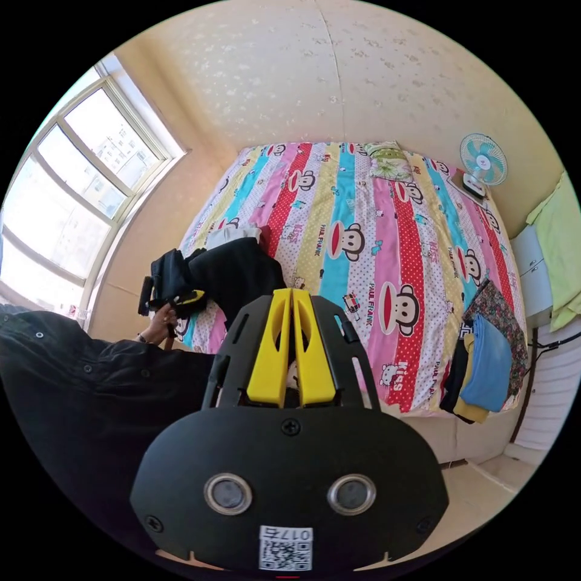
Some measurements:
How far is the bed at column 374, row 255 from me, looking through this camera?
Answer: about 62.1 centimetres
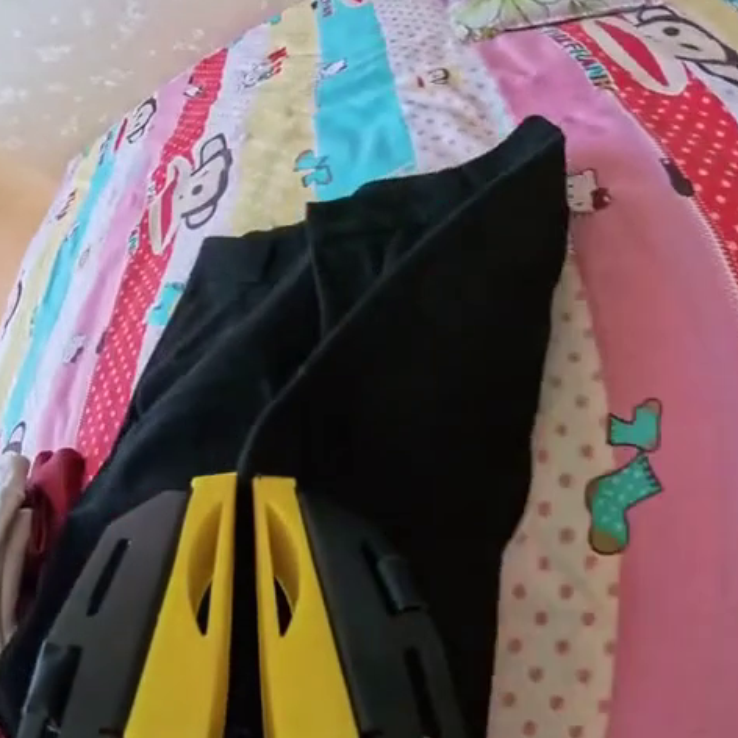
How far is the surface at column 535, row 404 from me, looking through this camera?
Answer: about 24.9 centimetres
